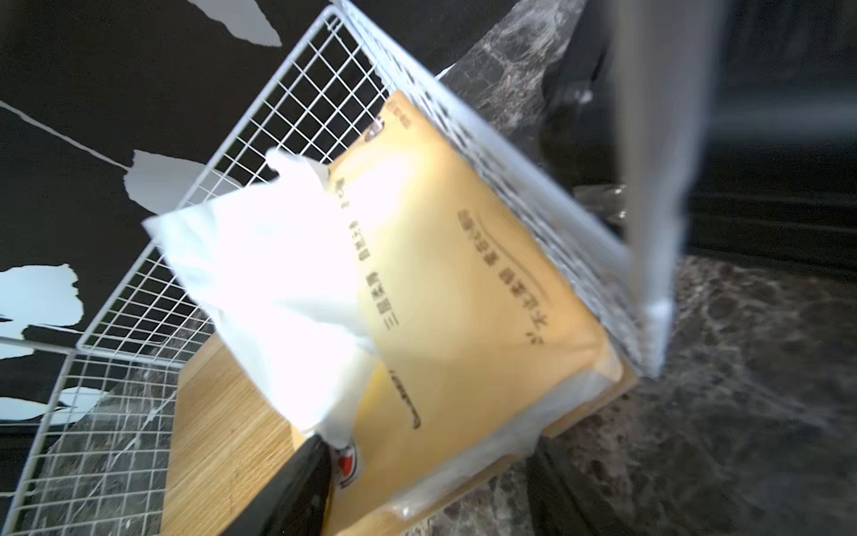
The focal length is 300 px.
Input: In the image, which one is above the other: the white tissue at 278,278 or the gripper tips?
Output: The white tissue at 278,278
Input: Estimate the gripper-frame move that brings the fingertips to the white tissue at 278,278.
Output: 2.0in to the left, 1.7in up, 1.0in forward
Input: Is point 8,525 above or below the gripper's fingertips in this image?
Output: Below
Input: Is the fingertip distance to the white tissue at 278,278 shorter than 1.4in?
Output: No
